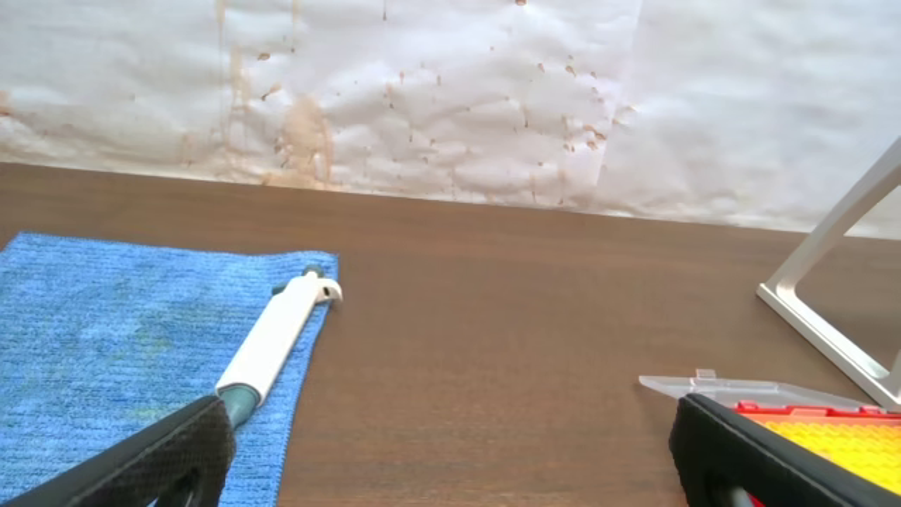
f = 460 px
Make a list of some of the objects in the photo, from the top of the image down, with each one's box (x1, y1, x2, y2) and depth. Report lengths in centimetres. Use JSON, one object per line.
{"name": "white metal stand", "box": [757, 138, 901, 411], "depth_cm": 45.9}
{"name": "blue cloth", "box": [0, 234, 338, 507], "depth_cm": 32.0}
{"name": "clear plastic lid", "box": [639, 369, 870, 411], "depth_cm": 36.3}
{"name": "red and yellow box", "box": [735, 401, 901, 494], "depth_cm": 26.8}

